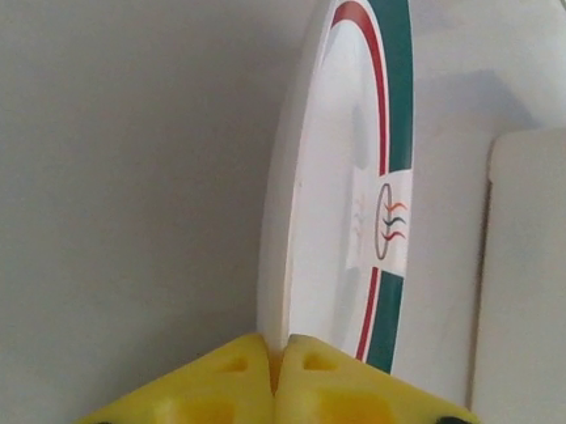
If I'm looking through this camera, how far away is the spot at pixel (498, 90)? 0.402 metres
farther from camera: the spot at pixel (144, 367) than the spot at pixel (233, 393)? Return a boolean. true
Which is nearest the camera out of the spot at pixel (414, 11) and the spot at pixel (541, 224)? the spot at pixel (414, 11)
